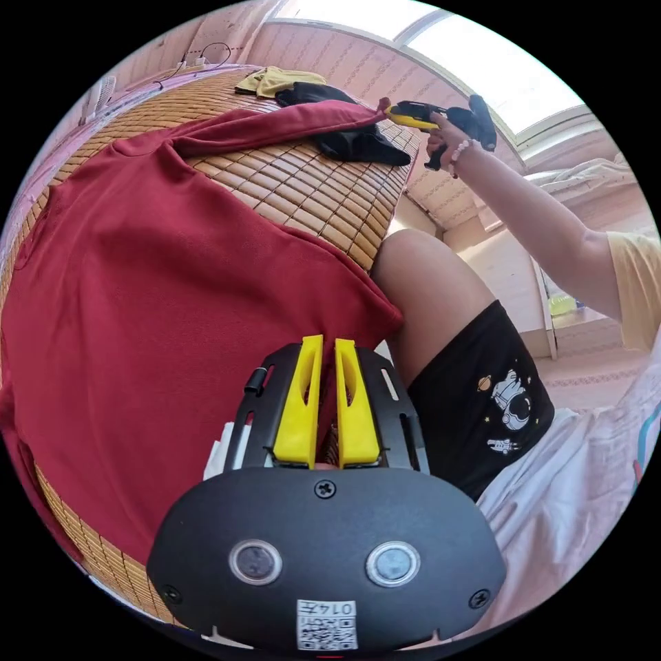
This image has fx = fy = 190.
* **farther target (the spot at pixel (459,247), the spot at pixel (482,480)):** The spot at pixel (459,247).
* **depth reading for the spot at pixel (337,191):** 9.2 in.
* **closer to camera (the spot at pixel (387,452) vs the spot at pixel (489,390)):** The spot at pixel (387,452).
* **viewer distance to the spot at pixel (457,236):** 46.0 in.
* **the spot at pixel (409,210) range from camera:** 49.8 in.
